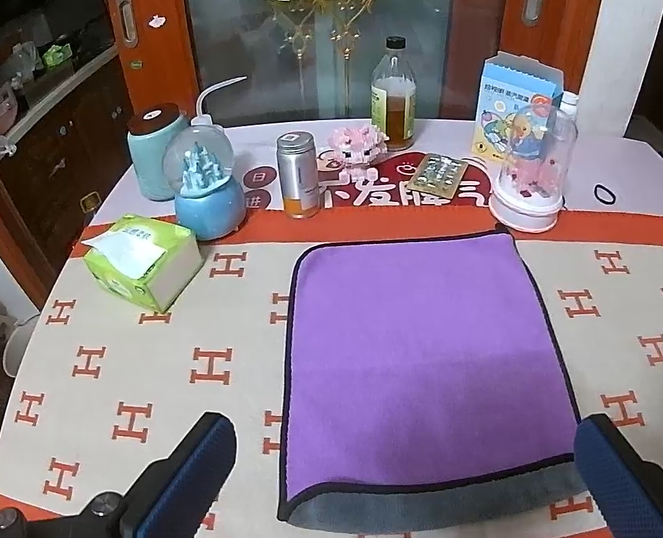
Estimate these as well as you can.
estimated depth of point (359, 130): 23 inches.
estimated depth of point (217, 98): 32 inches.
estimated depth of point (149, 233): 19 inches.
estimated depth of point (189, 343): 18 inches.
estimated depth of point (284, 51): 29 inches.
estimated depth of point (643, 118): 96 inches.
